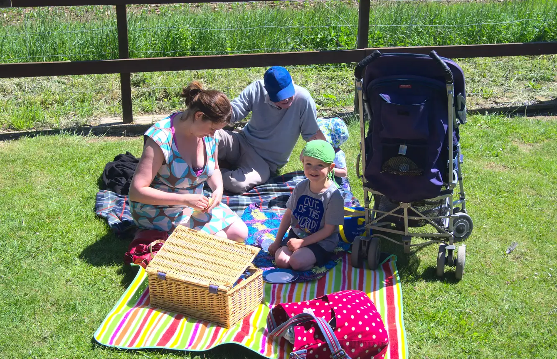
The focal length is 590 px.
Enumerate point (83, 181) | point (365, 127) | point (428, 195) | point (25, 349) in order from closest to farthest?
point (25, 349) → point (428, 195) → point (83, 181) → point (365, 127)

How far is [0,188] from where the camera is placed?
5015 mm

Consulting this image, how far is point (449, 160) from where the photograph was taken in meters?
3.67

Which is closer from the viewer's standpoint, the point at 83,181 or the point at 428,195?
the point at 428,195

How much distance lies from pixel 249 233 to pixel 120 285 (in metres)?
1.10

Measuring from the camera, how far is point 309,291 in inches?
144

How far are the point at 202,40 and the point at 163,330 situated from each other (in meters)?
5.32

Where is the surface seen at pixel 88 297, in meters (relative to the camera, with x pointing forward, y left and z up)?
(3.56, 1.15, -0.72)

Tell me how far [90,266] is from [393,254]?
2.05 meters

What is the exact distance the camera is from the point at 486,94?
7573 mm

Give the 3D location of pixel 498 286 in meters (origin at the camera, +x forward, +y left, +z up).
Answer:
(3.73, -1.40, -0.68)

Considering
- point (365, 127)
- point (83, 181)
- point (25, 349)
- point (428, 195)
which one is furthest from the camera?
point (365, 127)

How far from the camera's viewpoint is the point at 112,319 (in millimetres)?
3291

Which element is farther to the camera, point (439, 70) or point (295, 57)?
point (295, 57)

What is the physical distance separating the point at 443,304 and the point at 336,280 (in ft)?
2.20

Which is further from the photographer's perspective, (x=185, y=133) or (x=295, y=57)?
(x=295, y=57)

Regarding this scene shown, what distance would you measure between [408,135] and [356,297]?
105 cm

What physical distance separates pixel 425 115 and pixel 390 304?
3.83 ft

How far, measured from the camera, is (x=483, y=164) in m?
5.68

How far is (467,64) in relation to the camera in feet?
27.7

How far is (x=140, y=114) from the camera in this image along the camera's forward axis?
23.5ft

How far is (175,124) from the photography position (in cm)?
385

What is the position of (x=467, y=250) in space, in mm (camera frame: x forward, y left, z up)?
(4180, -1347, -504)
